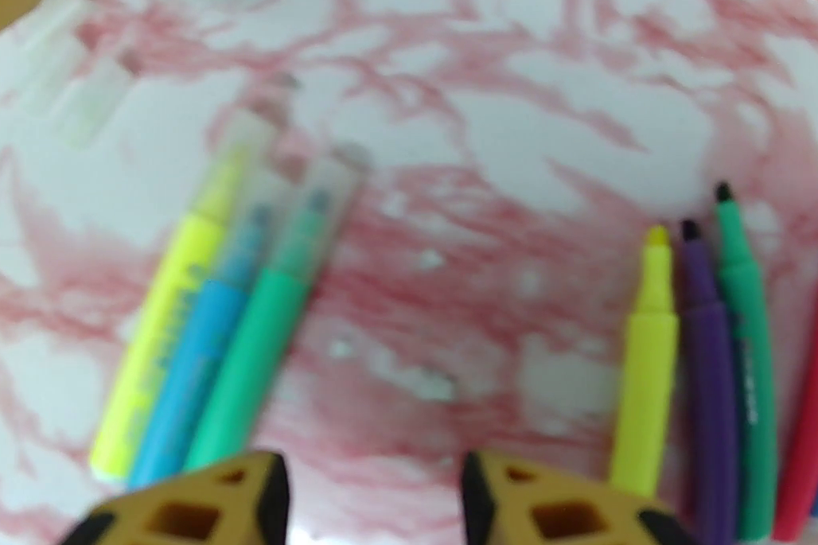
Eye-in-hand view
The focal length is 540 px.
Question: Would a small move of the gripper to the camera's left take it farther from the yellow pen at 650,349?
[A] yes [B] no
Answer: A

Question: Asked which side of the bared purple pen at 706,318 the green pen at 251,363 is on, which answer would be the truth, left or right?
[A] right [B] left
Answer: B

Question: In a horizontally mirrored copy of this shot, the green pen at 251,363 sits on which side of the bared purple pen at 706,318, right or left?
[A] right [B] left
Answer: A

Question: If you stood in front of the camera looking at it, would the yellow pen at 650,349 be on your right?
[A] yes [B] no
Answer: B

